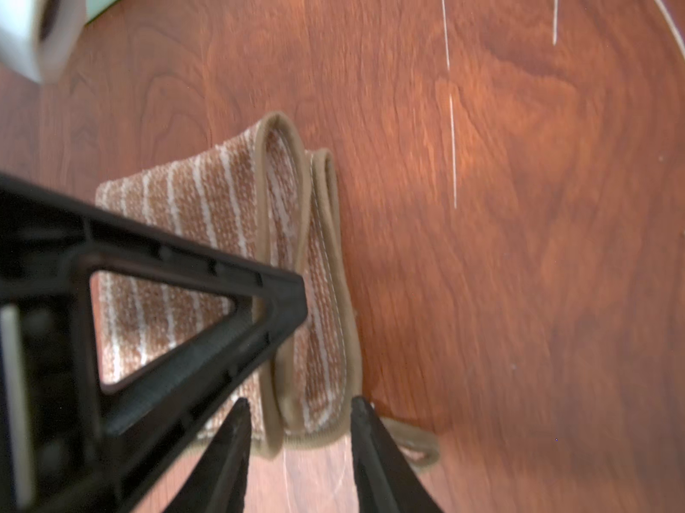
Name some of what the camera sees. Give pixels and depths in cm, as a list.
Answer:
- square dishcloth (197, 199): 14.9 cm

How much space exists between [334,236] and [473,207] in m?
0.071

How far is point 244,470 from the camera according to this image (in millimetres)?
82

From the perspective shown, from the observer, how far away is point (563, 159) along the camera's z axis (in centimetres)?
14.2

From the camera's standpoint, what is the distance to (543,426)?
13.7 centimetres

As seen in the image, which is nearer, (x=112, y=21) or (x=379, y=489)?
(x=379, y=489)

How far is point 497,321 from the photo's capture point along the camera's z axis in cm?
14.4

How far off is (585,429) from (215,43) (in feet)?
1.014

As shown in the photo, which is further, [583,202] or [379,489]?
[583,202]

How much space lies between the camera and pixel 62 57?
0.101m

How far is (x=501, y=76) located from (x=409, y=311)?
11.7 centimetres

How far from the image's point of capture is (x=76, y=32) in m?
0.105

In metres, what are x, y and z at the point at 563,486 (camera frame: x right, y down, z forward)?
(0.090, 0.089, 0.133)

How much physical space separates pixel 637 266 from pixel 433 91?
11.4 cm

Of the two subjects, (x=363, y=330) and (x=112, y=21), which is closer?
(x=363, y=330)

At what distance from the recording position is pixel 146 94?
0.773 ft

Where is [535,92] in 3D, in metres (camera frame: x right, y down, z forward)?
(0.089, -0.072, 0.147)

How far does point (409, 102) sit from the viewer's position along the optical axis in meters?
0.164
